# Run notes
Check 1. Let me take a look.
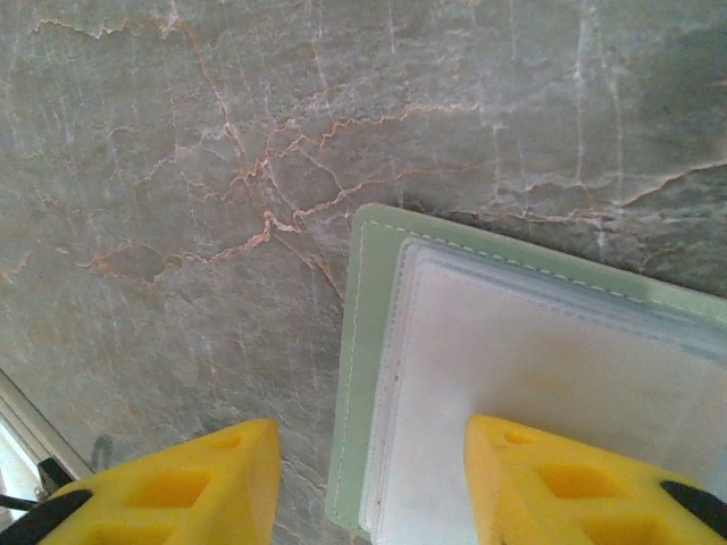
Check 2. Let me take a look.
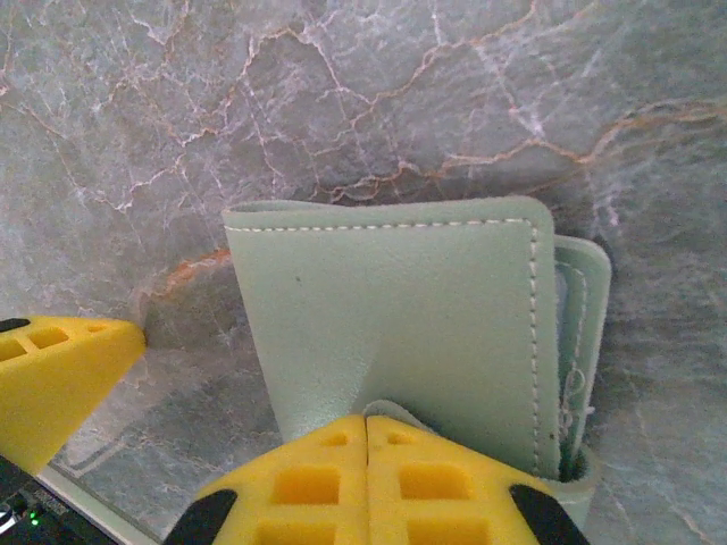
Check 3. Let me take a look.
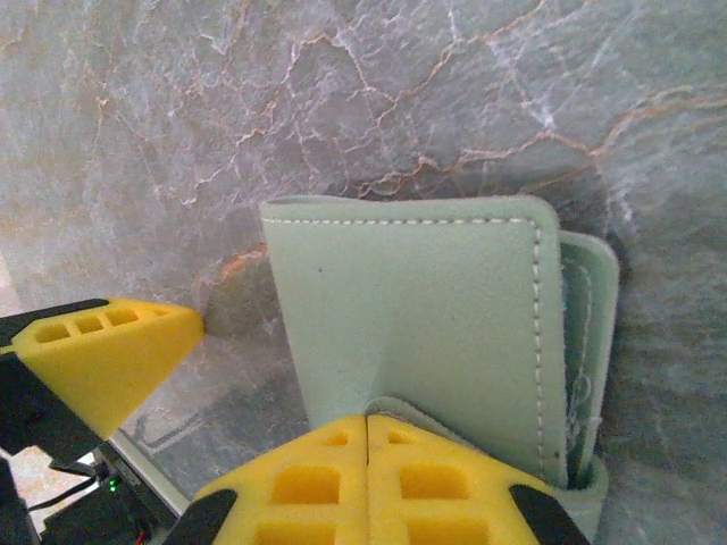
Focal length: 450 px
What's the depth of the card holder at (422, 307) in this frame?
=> ~7.7 centimetres
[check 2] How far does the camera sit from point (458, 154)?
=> ~8.2 centimetres
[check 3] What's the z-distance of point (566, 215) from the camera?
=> ~7.5 centimetres
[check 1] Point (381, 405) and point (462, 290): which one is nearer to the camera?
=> point (462, 290)
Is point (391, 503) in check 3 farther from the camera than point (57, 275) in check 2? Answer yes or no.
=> no
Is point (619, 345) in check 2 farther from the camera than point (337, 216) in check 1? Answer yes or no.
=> no
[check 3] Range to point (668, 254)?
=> ~6.7 centimetres
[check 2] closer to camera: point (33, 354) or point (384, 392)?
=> point (384, 392)
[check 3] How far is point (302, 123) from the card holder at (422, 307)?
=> ~6.1 centimetres
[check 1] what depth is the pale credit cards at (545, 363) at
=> ~8.1 centimetres
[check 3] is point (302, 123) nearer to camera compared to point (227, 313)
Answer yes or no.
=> yes
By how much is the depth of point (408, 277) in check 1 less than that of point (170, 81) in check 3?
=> 4.7 centimetres
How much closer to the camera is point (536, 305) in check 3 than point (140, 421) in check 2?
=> 14.4 centimetres
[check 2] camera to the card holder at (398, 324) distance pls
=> ~8.4 centimetres
